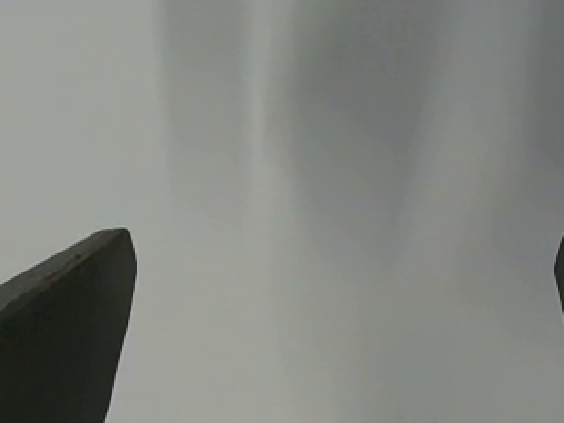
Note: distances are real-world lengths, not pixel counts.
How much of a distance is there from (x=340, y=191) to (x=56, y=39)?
92 mm

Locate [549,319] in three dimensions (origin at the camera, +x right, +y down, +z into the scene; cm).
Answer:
(6.0, 2.4, 16.2)

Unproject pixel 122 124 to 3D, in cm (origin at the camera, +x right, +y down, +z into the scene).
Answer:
(-4.3, -2.4, 20.7)

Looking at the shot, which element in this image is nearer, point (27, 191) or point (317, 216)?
point (317, 216)

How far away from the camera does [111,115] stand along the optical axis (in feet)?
0.68

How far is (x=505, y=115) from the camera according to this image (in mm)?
152

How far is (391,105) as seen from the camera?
0.16m

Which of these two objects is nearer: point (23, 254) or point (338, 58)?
point (338, 58)

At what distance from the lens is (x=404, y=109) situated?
0.16 metres

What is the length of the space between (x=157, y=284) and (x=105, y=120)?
0.05m

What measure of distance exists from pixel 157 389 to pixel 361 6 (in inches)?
5.41

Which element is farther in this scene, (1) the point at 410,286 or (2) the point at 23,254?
(2) the point at 23,254

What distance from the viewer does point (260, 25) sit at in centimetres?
17.5

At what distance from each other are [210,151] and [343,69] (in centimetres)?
4.5

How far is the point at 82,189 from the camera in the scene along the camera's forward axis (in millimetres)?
223

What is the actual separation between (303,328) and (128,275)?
0.223ft

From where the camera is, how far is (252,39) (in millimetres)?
177

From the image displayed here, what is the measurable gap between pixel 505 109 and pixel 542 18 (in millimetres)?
20

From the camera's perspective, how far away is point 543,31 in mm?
142

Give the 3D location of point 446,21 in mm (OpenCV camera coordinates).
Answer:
(34, -39, 152)

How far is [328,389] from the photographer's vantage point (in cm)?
20.1
